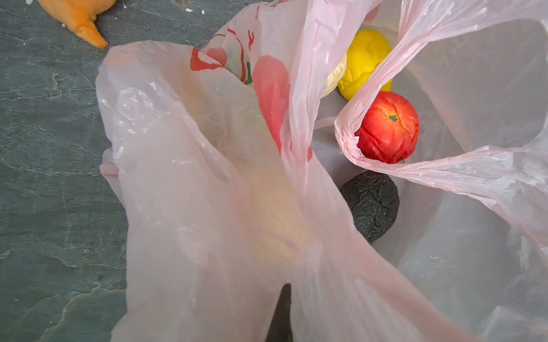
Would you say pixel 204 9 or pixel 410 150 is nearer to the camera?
pixel 410 150

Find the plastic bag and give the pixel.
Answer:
(196, 220)

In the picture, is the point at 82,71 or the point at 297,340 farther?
the point at 82,71

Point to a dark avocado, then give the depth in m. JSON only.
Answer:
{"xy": [374, 206], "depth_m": 0.197}

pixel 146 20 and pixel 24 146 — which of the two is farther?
pixel 146 20

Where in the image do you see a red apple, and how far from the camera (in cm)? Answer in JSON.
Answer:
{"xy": [389, 131], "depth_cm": 20.5}

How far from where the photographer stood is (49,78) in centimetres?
21.7

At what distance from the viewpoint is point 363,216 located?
0.194 m

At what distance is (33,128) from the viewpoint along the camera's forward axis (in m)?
0.205

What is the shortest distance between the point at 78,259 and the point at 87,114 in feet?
0.358

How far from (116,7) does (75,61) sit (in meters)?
0.067

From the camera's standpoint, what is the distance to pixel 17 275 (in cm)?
18.0

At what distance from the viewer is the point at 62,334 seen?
0.578 ft

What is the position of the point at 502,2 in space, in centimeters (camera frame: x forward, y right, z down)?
(7.6, 8.2, -5.6)

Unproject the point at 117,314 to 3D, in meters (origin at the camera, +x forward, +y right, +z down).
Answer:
(0.185, -0.110, 0.095)

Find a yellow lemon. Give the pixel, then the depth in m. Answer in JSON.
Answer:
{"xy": [363, 61], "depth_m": 0.234}

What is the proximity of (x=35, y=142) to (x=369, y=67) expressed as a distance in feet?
0.959

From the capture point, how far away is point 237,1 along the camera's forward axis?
11.19 inches

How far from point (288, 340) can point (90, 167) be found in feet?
0.686

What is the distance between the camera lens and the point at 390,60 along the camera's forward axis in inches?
4.22

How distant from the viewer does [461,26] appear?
0.083m
